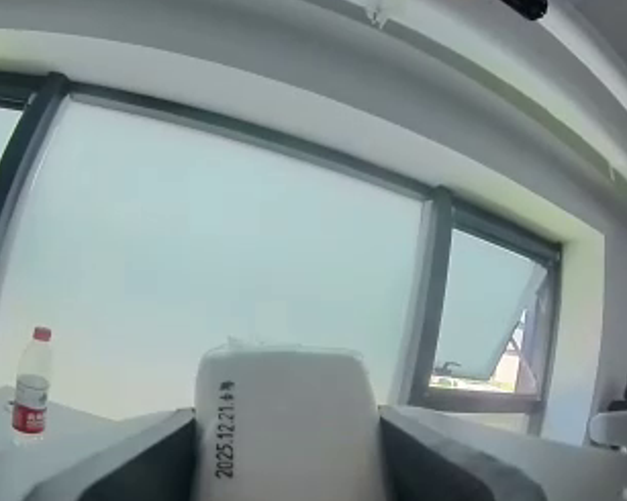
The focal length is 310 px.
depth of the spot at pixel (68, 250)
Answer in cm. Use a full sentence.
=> The camera is separated from the spot at pixel (68, 250) by 90.0 centimetres.
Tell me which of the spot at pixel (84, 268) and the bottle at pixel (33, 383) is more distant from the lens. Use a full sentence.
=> Of the pair the spot at pixel (84, 268) and the bottle at pixel (33, 383), the one farther out is the spot at pixel (84, 268).
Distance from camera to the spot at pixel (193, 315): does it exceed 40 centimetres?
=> Yes
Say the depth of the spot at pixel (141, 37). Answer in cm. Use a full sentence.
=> The z-distance from the camera to the spot at pixel (141, 37) is 73.4 centimetres.
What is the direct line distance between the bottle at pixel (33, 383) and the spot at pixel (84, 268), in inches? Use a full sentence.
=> Measured point to point, the bottle at pixel (33, 383) and the spot at pixel (84, 268) are 25.8 inches apart.
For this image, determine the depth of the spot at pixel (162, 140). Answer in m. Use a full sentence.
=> The distance between the lens and the spot at pixel (162, 140) is 1.067 metres.
